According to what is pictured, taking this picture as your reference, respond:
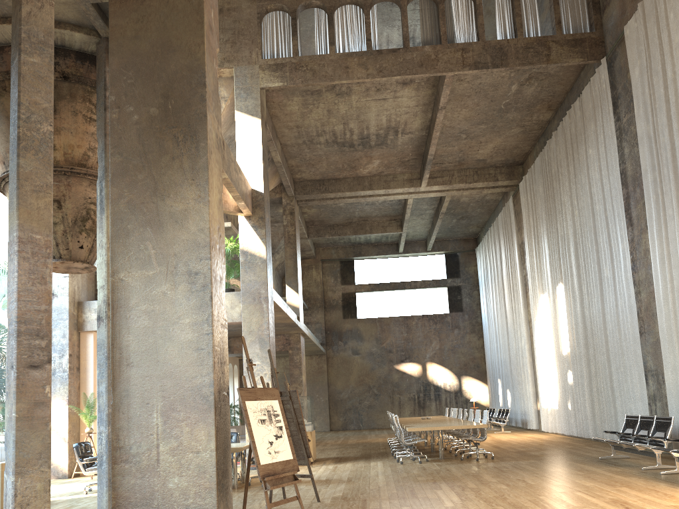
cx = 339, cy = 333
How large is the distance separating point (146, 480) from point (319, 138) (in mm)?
14019

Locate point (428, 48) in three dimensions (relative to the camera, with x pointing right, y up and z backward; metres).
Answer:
(2.07, 6.62, -13.55)

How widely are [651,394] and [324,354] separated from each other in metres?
18.7

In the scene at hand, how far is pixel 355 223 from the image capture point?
26248 millimetres

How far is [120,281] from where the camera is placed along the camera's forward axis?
6.17 meters

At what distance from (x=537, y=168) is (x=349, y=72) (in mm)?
7727

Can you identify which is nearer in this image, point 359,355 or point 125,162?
point 125,162

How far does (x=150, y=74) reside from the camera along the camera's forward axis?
6.43m

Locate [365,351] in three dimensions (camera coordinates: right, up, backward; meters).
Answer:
(1.33, -0.93, -29.63)

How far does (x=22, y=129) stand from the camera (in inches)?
222

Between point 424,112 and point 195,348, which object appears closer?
point 195,348

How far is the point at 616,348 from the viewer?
1329 centimetres

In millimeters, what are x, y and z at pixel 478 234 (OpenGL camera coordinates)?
(6951, 4921, -29157)

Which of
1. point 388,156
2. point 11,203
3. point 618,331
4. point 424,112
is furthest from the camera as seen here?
point 388,156

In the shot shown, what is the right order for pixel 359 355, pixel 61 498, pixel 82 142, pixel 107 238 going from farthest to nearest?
1. pixel 359 355
2. pixel 61 498
3. pixel 82 142
4. pixel 107 238

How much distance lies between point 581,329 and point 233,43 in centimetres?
1128

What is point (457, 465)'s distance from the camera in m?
11.4

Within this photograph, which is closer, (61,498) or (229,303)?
(61,498)

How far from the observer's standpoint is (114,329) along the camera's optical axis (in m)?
6.11

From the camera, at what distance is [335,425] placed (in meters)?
29.3

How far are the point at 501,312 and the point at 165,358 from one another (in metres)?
20.3

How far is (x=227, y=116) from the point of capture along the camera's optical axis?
48.9 ft

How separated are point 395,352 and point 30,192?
24739 millimetres
